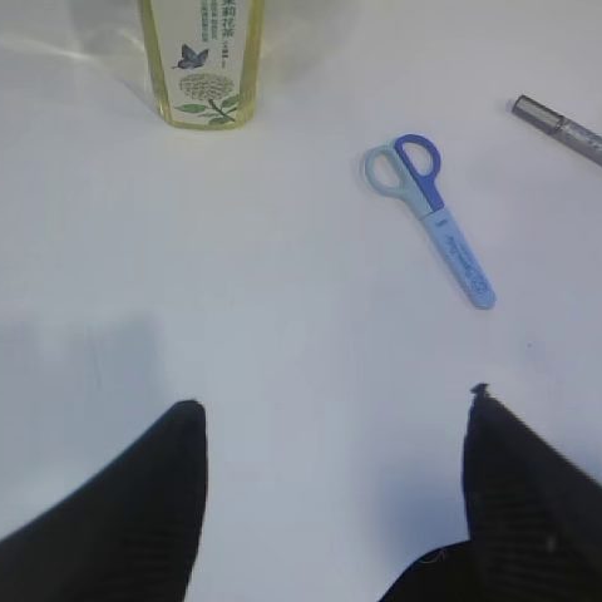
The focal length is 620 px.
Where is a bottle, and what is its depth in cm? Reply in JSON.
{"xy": [203, 43], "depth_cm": 29.8}
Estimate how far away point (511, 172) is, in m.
0.411
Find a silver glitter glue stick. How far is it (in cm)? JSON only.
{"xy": [546, 119], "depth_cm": 41.6}
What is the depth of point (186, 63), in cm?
31.2
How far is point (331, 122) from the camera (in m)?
0.398
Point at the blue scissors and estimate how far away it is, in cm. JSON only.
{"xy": [418, 191], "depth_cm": 38.9}
